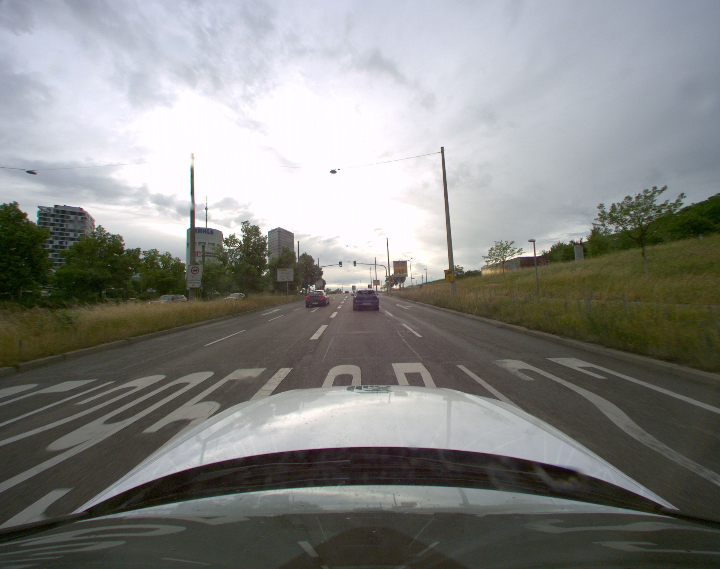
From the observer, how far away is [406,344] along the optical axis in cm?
702

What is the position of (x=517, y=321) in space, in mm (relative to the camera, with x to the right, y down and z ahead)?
(5276, 1328, 9341)

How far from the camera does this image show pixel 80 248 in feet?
103

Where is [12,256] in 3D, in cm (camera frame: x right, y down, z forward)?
(-3113, -235, 2377)

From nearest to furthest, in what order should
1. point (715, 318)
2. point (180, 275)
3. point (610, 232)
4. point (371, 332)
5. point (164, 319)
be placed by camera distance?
point (715, 318) → point (371, 332) → point (164, 319) → point (610, 232) → point (180, 275)

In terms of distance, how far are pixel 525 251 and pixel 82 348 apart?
105ft

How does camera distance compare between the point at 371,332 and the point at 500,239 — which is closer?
the point at 371,332

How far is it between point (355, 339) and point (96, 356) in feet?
24.0

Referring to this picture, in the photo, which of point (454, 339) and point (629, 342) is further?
point (454, 339)

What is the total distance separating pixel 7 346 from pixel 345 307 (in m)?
15.6

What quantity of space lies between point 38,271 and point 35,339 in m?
28.1

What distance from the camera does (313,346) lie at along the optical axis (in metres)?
7.14

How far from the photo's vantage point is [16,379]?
5.75 meters

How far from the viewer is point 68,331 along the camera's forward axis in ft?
27.7

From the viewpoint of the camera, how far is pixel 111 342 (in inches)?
348

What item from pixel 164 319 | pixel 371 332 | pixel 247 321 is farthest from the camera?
pixel 247 321

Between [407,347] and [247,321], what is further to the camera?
[247,321]

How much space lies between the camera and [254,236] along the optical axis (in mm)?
26600

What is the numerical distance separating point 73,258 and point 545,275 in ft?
171

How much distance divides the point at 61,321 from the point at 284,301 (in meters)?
22.6

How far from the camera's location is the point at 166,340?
9630 millimetres

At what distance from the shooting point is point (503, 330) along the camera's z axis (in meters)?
8.78

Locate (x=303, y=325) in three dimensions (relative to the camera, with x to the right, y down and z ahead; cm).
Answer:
(-267, 180, 1167)
